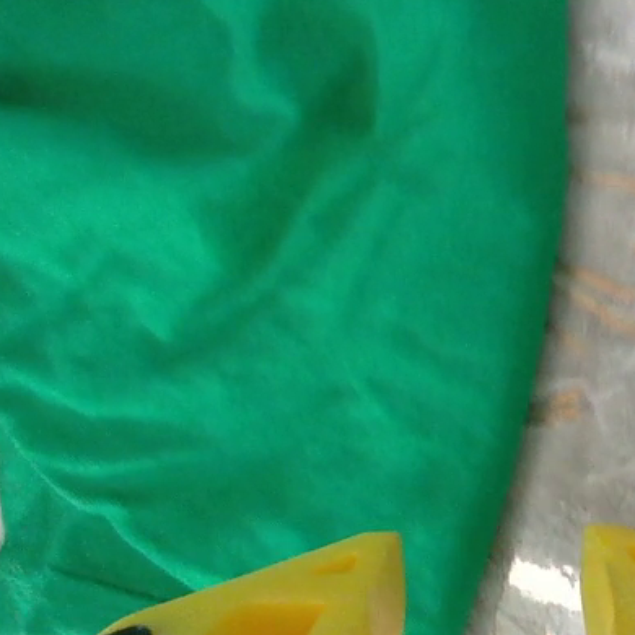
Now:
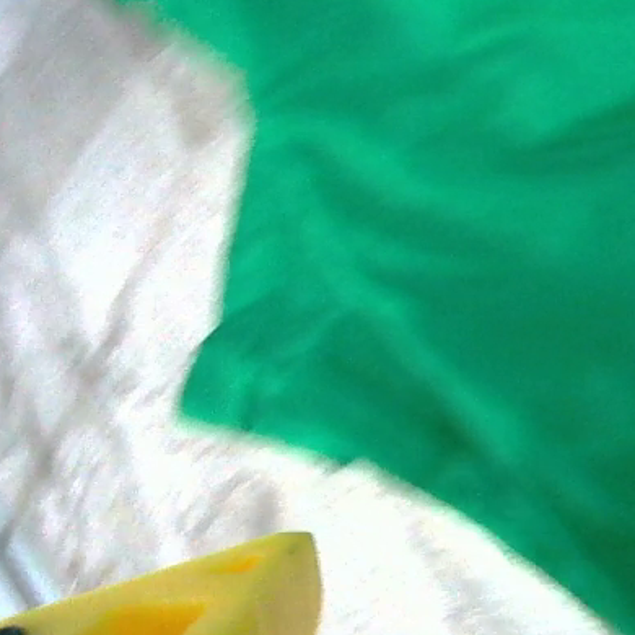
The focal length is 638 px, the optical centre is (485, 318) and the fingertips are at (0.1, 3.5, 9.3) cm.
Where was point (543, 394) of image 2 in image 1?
[236, 553]
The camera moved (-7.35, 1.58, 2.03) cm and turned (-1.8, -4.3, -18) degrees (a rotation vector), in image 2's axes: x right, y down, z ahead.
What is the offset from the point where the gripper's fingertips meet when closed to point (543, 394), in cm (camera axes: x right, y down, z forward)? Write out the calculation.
In image 1: (236, 553)
Lens distortion: small
Corrected for the turn = (236, 553) rotated by (1.8, 4.3, 18) degrees = (237, 447)
Shift in x = 237 − 543 = -306 px
Pixels from centre = 237 − 485 = -248 px
Depth = (focal length × move right − pixels from centre × move ahead) ÷ shift = (638 × (-7.35) − (-248) × 2.03) ÷ (-306) = (-4689.3 − (-503.44)) ÷ (-306) = -4185.86 ÷ (-306) = 13.7 cm
Right of the camera = (x − centre x) × depth ÷ focal length = (543 − 485) × 13.7 ÷ 638 = 1.2 cm
Down from the camera = (y − centre y) × depth ÷ focal length = (394 − 318) × 13.7 ÷ 638 = 1.6 cm
From the fingertips = (right, down, depth) − fingertips = (1.2, 1.6, 13.7) − (0.1, 3.5, 9.3) = (1.1, -1.9, 4.4) cm
Between the fingers? no
